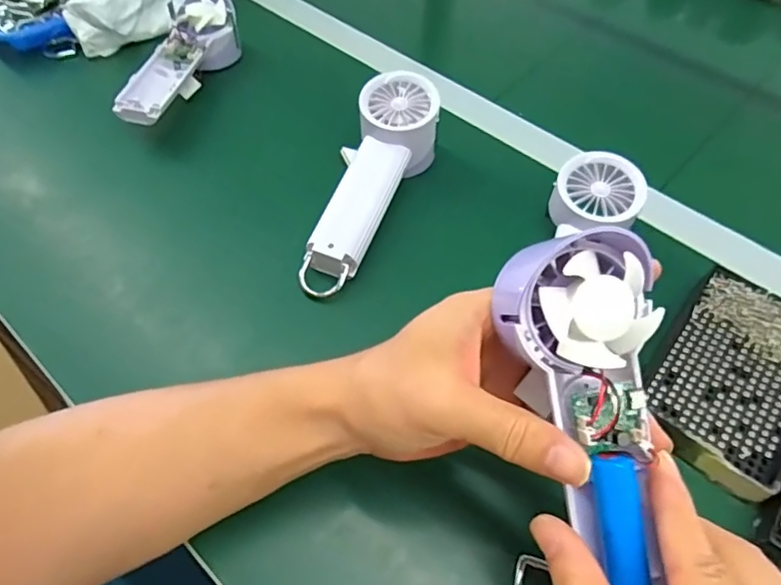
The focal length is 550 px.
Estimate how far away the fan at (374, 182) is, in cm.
43.3
